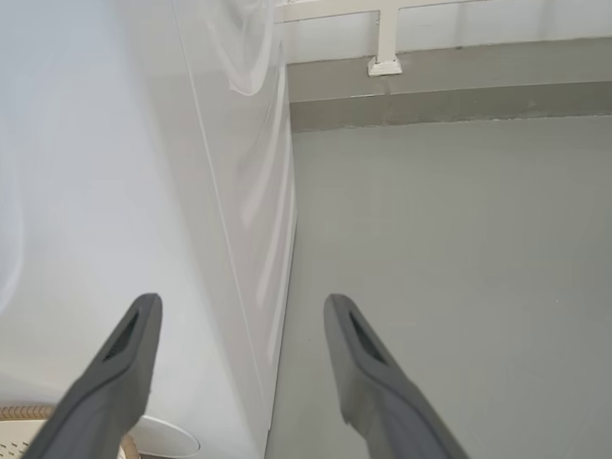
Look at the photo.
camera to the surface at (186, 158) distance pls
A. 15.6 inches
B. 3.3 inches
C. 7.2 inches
C
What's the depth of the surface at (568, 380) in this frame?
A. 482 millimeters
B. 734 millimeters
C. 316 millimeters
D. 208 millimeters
A
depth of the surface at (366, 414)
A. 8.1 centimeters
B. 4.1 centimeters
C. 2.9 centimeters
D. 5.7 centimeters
A
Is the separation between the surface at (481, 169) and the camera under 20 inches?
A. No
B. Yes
A
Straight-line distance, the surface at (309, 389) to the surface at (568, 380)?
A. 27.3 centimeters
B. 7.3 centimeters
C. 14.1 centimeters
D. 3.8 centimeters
A
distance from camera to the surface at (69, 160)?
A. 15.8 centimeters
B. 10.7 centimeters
A
